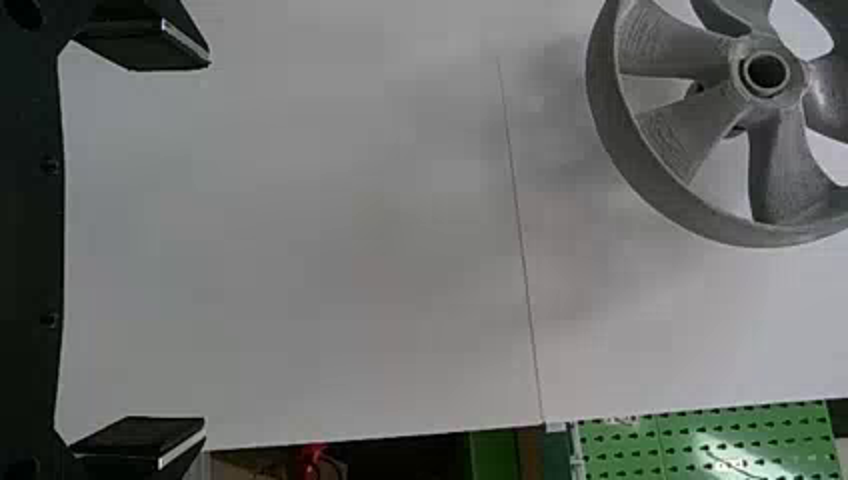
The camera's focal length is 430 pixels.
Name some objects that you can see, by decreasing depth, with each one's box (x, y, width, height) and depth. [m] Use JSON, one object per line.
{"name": "green perforated panel", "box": [580, 402, 262, 78], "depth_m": 1.237}
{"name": "gray spoked wheel", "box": [588, 0, 260, 248], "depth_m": 0.355}

